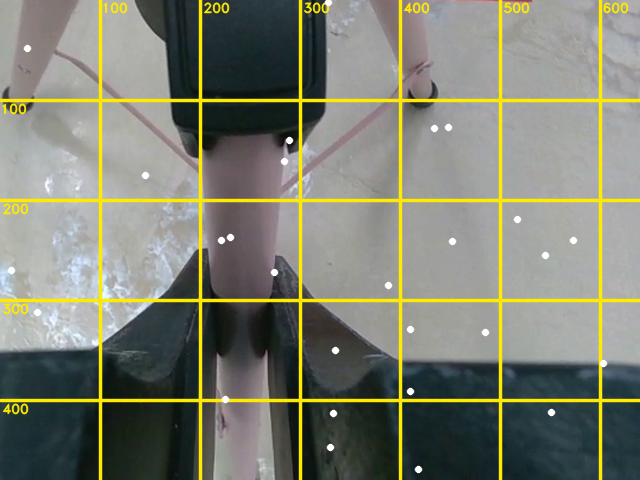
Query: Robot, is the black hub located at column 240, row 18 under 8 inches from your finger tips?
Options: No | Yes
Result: Yes
